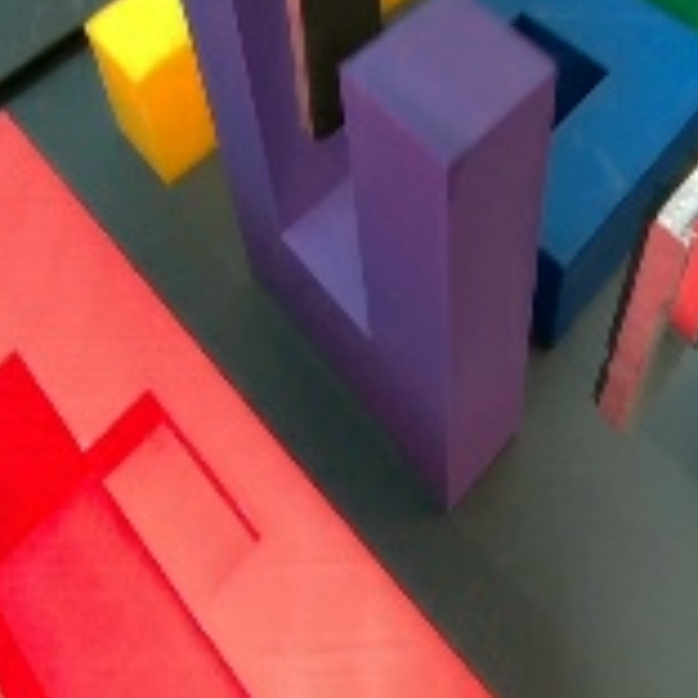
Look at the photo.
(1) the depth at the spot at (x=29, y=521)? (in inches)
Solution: 7.9 in
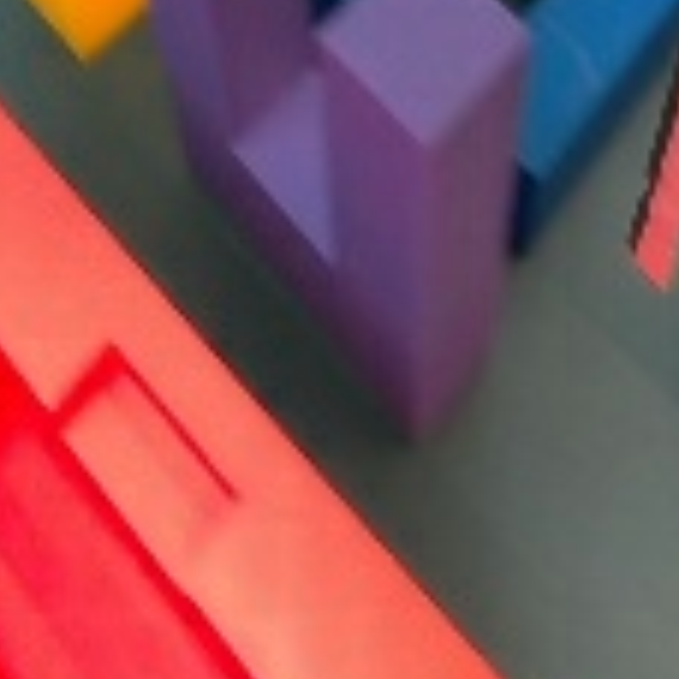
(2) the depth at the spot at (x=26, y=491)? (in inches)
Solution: 9.6 in
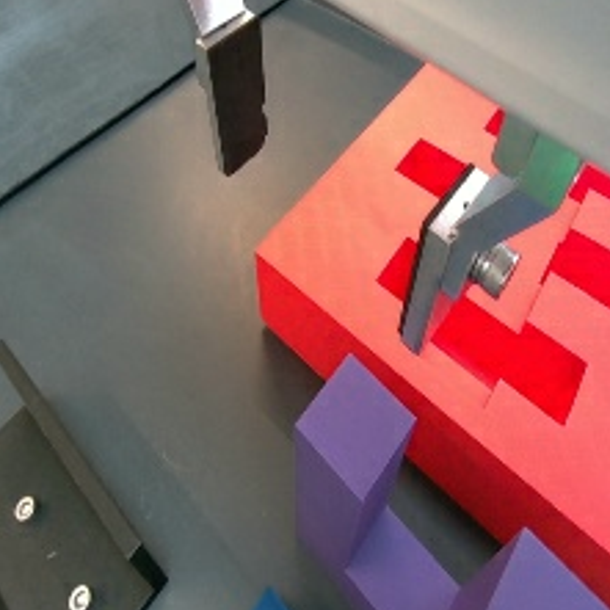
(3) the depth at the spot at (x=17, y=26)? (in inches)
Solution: 13.8 in
